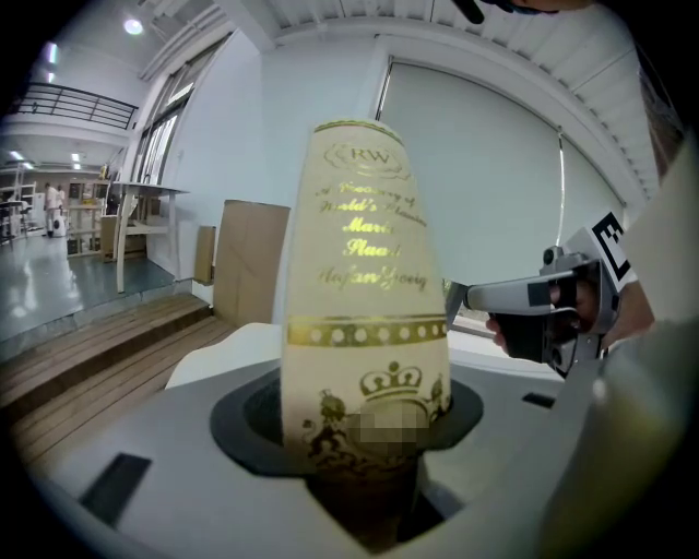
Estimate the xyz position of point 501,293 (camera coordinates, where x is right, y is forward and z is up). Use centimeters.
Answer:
(13.5, 11.5, -1.3)

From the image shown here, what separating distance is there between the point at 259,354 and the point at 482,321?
1723 mm

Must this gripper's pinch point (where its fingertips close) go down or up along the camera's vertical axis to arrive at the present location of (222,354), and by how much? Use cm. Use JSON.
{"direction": "down", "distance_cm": 23.5}

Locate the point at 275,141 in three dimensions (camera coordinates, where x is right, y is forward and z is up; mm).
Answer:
(-514, 901, 965)

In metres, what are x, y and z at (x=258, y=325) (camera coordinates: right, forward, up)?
(-0.386, 0.635, -0.201)

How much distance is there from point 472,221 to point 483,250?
0.227 m

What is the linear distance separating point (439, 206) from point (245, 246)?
1385 millimetres

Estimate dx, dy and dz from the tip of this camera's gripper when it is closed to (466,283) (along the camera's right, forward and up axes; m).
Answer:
(0.850, 0.946, 0.020)

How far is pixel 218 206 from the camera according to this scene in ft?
3.472

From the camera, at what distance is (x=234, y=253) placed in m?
1.075

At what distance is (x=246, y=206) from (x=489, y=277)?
72.83 inches

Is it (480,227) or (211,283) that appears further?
(211,283)

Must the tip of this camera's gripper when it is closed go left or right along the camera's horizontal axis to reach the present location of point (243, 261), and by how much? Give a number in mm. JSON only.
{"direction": "left", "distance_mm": 775}

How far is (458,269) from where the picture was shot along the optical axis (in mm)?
1050

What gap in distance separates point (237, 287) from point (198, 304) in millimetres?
367

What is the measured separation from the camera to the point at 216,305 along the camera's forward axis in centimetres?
114.7

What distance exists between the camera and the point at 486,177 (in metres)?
0.871

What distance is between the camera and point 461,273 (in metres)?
1.051

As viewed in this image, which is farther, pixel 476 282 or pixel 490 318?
pixel 476 282

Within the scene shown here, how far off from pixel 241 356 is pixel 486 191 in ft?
5.610

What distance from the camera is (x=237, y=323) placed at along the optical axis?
3.726ft

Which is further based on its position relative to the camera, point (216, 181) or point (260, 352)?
point (216, 181)

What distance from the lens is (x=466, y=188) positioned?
0.925m

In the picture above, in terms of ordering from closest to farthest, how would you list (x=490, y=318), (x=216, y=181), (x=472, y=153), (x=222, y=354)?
1. (x=490, y=318)
2. (x=222, y=354)
3. (x=472, y=153)
4. (x=216, y=181)

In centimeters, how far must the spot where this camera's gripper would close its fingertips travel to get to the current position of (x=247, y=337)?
65.9

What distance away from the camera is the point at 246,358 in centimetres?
53.7

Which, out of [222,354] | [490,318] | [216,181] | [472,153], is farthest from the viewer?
[216,181]
